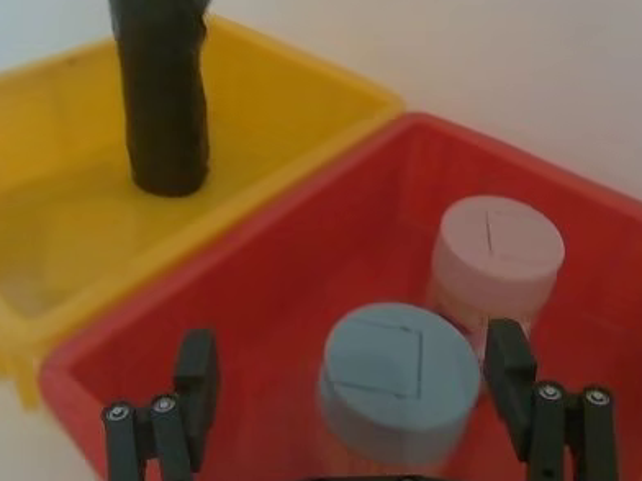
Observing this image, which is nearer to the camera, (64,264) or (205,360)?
(205,360)

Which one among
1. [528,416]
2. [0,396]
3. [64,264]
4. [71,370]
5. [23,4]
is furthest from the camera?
[23,4]

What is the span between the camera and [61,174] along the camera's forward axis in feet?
1.333

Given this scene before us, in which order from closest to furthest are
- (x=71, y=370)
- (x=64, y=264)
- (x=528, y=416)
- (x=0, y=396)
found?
(x=528, y=416) < (x=71, y=370) < (x=0, y=396) < (x=64, y=264)

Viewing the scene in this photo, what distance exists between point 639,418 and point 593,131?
161 millimetres

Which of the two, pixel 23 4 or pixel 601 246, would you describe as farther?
pixel 23 4

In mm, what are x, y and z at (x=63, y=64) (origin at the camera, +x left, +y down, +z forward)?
(155, -106, 379)

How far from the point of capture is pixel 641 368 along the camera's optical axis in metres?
0.331

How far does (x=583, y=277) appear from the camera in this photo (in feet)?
1.127

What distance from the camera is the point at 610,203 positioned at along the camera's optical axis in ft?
1.055

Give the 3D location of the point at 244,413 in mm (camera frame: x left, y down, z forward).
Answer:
(34, 78, 297)

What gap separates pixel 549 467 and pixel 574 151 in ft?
0.937

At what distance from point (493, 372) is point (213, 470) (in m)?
0.158

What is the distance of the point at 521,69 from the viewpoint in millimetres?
379

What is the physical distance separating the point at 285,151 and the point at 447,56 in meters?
0.124

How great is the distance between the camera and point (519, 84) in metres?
0.383

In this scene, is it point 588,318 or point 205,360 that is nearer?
point 205,360

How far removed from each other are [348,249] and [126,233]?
5.12 inches

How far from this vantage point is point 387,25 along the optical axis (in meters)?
0.413

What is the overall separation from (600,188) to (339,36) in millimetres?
207

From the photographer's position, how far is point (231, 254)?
0.273 m

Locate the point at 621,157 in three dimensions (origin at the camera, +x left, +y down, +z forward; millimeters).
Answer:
(-174, -48, 367)

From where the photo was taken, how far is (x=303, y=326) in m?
0.332
